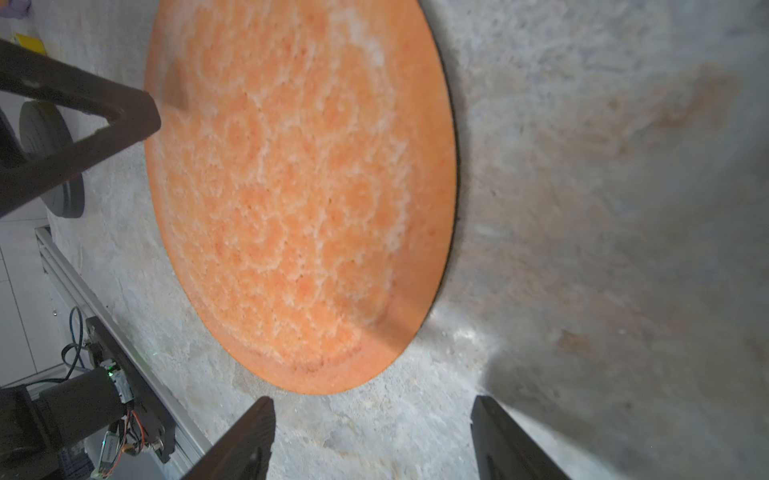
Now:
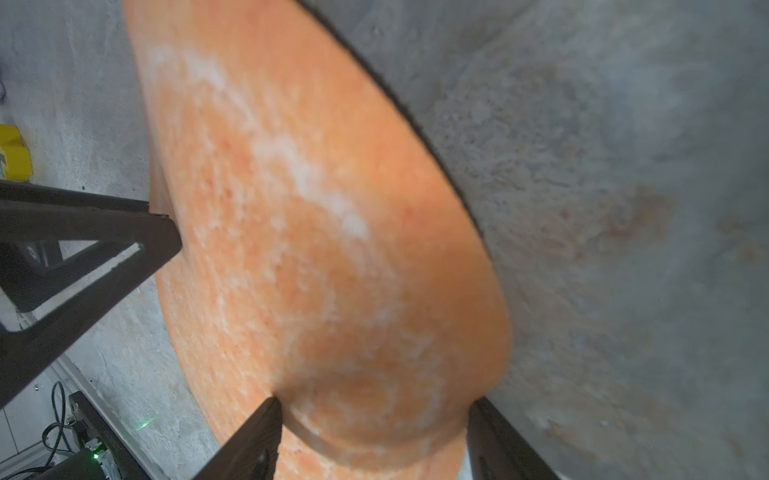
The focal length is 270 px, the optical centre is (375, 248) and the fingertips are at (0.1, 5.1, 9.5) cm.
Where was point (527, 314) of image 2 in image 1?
[557, 218]
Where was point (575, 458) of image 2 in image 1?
[585, 368]
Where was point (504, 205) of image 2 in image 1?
[549, 97]
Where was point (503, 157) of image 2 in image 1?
[554, 42]
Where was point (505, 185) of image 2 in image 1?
[552, 74]
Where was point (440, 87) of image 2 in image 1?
out of view
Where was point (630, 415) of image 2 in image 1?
[650, 321]
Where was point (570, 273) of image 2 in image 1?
[610, 171]
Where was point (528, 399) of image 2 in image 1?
[544, 309]
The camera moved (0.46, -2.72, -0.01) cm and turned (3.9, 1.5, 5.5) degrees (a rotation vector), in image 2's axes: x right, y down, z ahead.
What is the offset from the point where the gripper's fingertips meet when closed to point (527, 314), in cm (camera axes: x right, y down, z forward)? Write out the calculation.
Same point in image 1: (557, 218)
Lens distortion: small
Corrected for the turn = (557, 218) rotated by (-3.9, -1.5, -5.5) degrees = (543, 220)
Disparity in y = 220 − 314 = -94 px
Pixels from centre = 220 − 248 = -28 px
Depth = (focal length × move down − pixels from centre × move ahead) ÷ disparity = (270 × (-2.72) − (-28) × (-0.01)) ÷ (-94) = (-734.4 − 0.28) ÷ (-94) = -734.68 ÷ (-94) = 7.8 cm
Right of the camera = (x − centre x) × depth ÷ focal length = (527 − 375) × 7.8 ÷ 270 = 4.4 cm
Down from the camera = (y − centre y) × depth ÷ focal length = (314 − 248) × 7.8 ÷ 270 = 1.9 cm
From the fingertips = (right, down, depth) − fingertips = (4.4, 1.9, 7.8) − (0.1, 5.1, 9.5) = (4.3, -3.2, -1.7) cm
Between the fingers? no
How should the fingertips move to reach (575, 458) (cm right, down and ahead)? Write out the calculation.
Same point in image 1: (585, 368)
Lens distortion: small
Corrected for the turn = (585, 368) rotated by (-3.9, -1.5, -5.5) degrees = (591, 367)
Disparity in y = 367 − 458 = -91 px
Pixels from centre = 367 − 248 = 119 px
Depth = (focal length × move down − pixels from centre × move ahead) ÷ disparity = (270 × (-2.72) − 119 × (-0.01)) ÷ (-91) = (-734.4 − (-1.19)) ÷ (-91) = -733.21 ÷ (-91) = 8.1 cm
Right of the camera ≈ 6.0 cm
Down from the camera ≈ 5.9 cm
From the fingertips = (right, down, depth) − fingertips = (6.0, 5.9, 8.1) − (0.1, 5.1, 9.5) = (5.9, 0.8, -1.4) cm
Between the fingers? no
